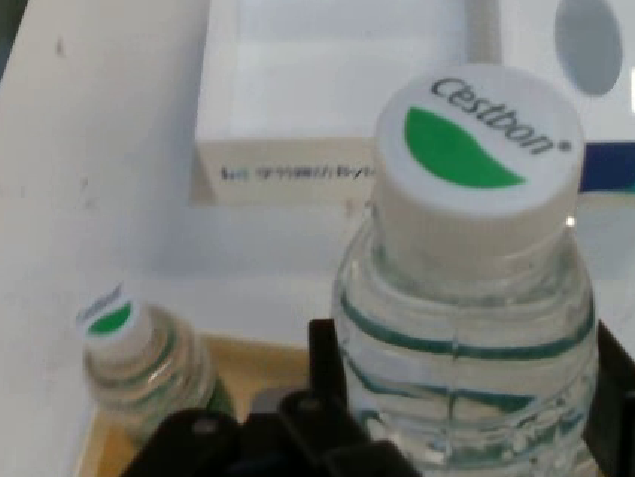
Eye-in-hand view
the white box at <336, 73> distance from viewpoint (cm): 67
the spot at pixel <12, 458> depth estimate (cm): 55
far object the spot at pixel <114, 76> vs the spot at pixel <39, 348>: spot at pixel <114, 76>
